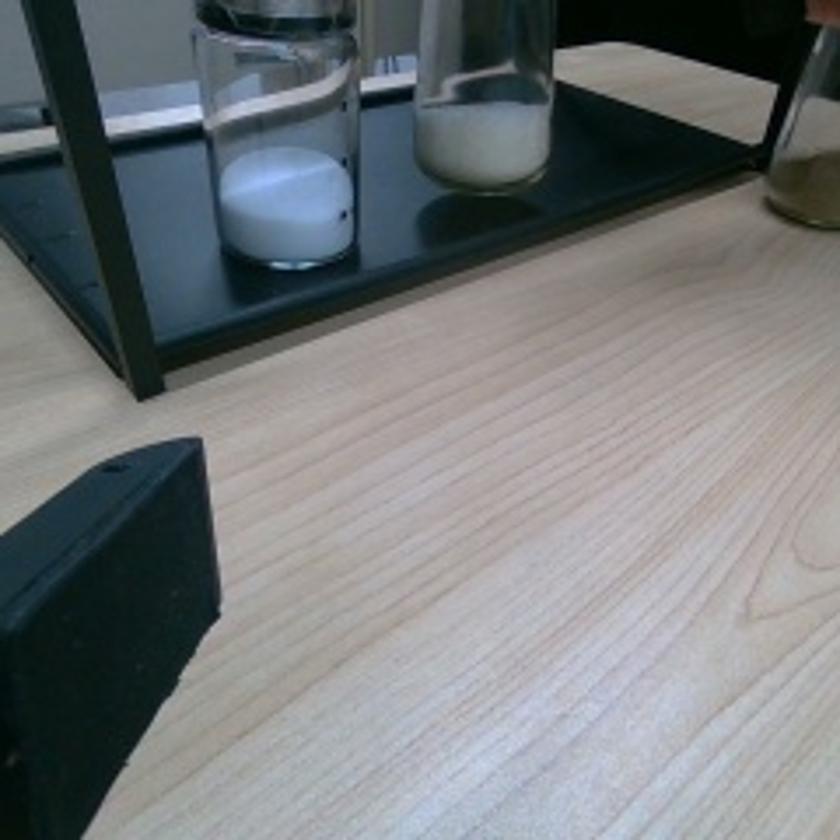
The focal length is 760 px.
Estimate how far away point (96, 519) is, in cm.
7.0
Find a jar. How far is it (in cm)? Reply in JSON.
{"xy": [274, 43], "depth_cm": 26.6}
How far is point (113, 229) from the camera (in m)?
0.220
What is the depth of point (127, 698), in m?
0.072
